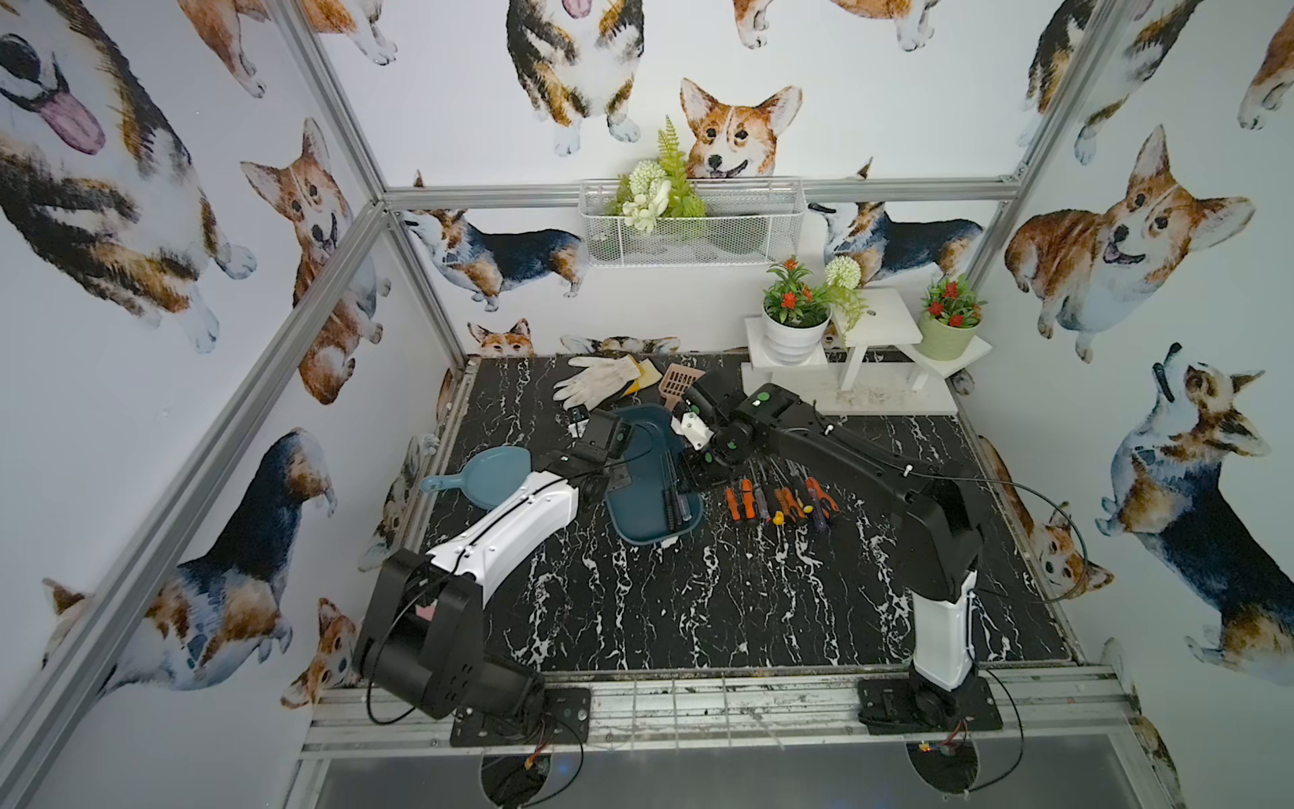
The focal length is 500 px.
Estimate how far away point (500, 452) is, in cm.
104.3
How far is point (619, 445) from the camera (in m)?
0.71
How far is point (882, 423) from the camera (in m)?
1.11
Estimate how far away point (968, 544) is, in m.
0.53
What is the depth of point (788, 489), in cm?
98.2
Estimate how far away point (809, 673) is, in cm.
80.7
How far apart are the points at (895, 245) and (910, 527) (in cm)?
77.5
